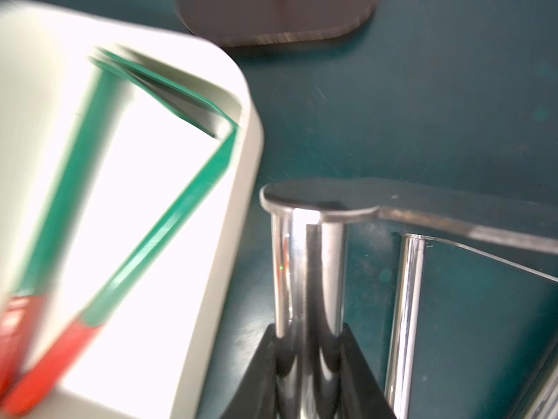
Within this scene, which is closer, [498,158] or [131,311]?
[498,158]

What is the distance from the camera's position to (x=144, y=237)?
24.8cm

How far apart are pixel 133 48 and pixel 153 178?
0.372ft

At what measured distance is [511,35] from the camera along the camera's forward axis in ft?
0.72

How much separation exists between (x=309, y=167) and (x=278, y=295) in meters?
0.19

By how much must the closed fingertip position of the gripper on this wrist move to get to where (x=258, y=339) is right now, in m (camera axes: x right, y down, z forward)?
(-0.029, 0.075, 0.149)

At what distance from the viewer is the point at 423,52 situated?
0.770 ft

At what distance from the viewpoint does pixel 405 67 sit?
0.777 feet

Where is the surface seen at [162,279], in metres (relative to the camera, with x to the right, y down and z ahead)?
(-0.121, 0.069, 0.263)

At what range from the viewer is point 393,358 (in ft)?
0.67

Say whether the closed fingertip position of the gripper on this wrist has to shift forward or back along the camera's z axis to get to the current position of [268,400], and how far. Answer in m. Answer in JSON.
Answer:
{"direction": "back", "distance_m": 0.027}

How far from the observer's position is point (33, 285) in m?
0.26

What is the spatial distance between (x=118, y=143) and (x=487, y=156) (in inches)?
15.51

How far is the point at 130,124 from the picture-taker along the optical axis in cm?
27.8

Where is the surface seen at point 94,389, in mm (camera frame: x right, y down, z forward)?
(-190, 174, 269)

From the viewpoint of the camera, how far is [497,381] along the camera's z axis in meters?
0.20

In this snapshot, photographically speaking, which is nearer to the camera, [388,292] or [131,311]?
[388,292]

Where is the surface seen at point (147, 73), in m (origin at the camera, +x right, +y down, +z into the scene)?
(-0.116, -0.113, 0.221)

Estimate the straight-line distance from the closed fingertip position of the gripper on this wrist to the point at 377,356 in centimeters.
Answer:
17.7

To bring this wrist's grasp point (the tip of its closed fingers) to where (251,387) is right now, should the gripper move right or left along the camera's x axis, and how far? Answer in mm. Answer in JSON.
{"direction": "left", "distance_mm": 18}

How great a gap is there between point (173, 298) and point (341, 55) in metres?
0.30

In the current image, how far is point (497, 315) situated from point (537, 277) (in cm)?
5.2

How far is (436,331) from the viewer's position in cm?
21.6

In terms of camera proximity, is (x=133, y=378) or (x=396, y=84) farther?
(x=133, y=378)

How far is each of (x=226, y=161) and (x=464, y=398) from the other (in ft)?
1.02
